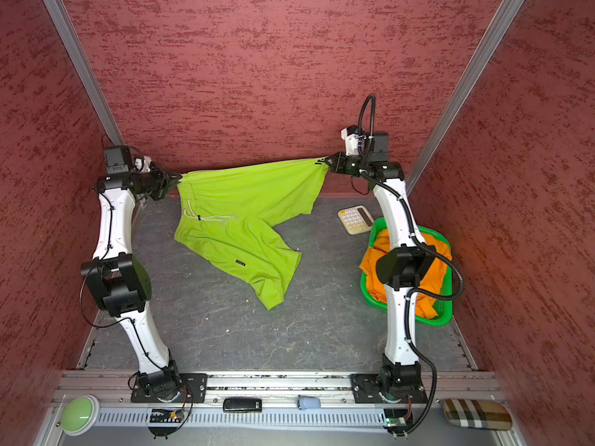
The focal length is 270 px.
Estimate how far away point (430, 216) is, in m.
1.09
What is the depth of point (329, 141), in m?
1.05
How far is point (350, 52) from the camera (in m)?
0.82
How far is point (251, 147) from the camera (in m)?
1.08
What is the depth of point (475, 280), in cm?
85.1
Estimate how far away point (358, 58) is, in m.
0.83
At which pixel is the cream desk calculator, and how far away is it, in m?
(356, 220), 1.139 m
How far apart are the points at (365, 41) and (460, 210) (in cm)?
63.1
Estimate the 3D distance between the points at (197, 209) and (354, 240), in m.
0.64
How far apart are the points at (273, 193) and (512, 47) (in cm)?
78.7
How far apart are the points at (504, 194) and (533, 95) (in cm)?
25.4
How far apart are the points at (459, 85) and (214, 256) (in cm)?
102.4
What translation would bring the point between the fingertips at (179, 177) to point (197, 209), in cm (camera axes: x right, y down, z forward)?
2.9, 9.9, 13.1
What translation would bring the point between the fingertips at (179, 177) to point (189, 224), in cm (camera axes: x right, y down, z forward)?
-1.2, 15.4, 16.6
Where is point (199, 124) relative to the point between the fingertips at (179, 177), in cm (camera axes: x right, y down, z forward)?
3.5, -21.5, 13.1
